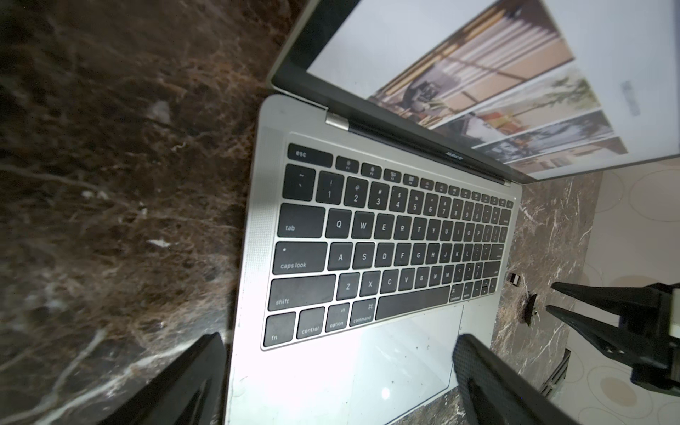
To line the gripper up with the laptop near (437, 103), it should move 4.9 cm right and 8.0 cm up.
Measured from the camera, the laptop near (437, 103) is 11.7 cm away.
